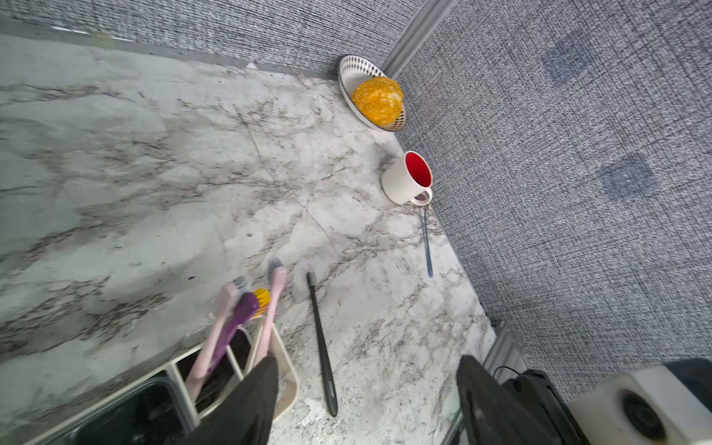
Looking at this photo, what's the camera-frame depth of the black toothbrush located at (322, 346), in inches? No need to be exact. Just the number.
14
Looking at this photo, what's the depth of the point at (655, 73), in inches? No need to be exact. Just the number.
16
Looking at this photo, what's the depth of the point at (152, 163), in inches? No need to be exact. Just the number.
12
